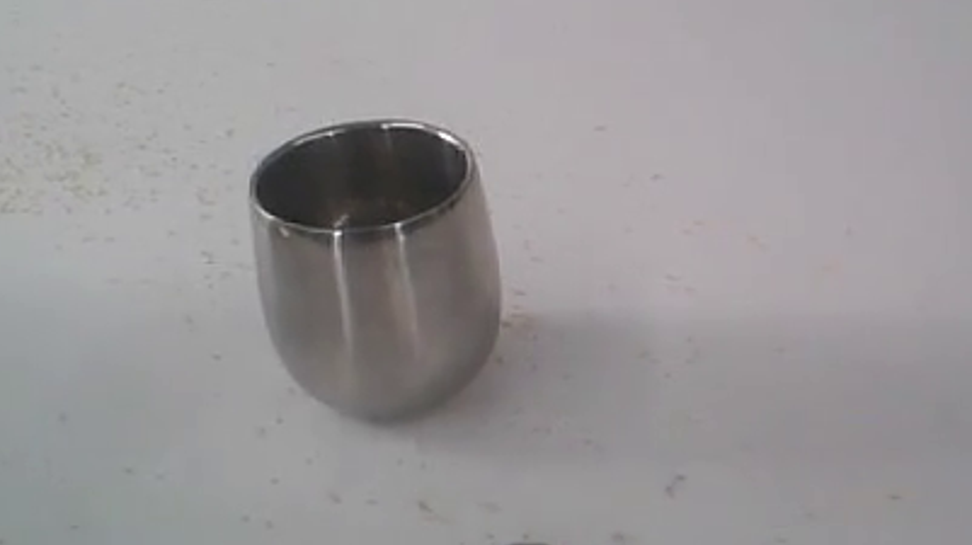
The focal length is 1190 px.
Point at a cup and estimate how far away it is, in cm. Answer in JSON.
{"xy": [376, 270], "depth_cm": 35.3}
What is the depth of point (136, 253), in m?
0.483
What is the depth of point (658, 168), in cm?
51.2
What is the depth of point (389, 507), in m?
0.361
